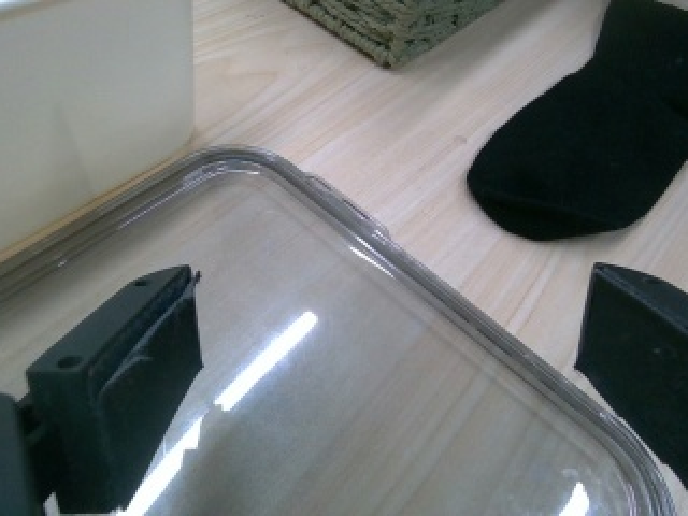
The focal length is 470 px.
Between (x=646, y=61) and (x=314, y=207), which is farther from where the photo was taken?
(x=646, y=61)

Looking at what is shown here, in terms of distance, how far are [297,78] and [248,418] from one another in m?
0.159

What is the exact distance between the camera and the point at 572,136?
0.227m

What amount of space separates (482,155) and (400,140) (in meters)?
0.037

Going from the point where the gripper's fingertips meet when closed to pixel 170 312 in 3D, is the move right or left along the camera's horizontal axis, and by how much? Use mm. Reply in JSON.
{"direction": "left", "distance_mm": 41}

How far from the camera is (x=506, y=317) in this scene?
0.559 feet

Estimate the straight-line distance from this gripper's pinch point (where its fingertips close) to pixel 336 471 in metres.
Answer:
0.059

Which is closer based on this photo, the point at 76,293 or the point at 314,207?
the point at 76,293

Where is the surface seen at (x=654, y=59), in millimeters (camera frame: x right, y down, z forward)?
(189, -121, 281)

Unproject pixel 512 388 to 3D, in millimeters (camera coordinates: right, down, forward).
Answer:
(56, 43, 155)

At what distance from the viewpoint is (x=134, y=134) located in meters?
0.154

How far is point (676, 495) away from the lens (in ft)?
0.473

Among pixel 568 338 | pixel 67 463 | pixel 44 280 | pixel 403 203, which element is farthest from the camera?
pixel 403 203

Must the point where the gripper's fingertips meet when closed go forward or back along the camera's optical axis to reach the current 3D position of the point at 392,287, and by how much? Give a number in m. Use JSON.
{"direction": "forward", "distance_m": 0.055}

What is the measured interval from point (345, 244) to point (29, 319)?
0.105 metres

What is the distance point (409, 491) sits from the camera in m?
0.132

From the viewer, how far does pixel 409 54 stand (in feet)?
0.779

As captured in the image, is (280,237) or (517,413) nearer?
(517,413)

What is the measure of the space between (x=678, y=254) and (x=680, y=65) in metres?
0.153

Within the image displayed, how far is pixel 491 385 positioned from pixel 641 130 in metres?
0.175

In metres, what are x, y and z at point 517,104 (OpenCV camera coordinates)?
(0.090, -0.080, 0.242)

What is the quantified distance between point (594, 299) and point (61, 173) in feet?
0.486

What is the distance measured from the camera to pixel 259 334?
150mm

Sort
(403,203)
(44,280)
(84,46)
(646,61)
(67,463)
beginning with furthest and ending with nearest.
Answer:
(646,61)
(403,203)
(44,280)
(84,46)
(67,463)

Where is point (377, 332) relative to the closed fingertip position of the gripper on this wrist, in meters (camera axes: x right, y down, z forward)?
(0.001, 0.019, 0.045)

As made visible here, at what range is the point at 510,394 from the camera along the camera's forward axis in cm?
15.4

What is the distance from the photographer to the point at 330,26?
0.242m
